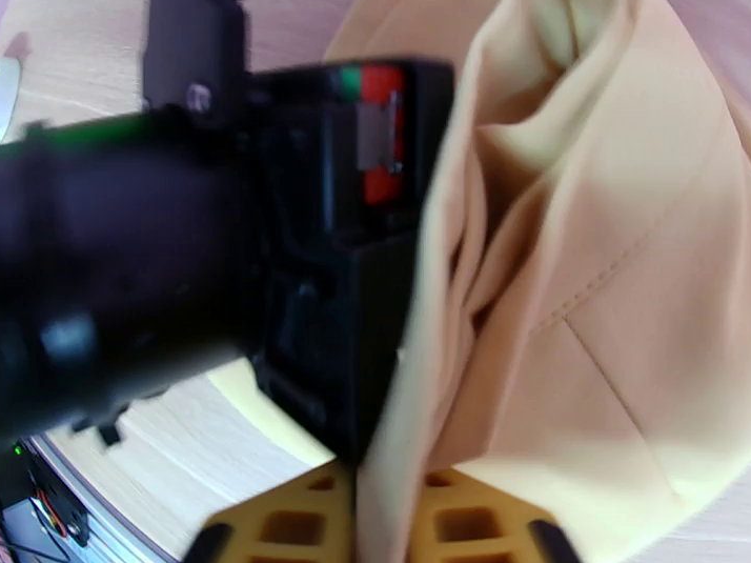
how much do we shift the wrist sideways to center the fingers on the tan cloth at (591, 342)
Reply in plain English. To line the gripper up with the tan cloth, it needs to move 75 mm right.
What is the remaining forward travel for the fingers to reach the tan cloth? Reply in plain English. The approach depth from the fingertips to the tan cloth is about 54 mm.
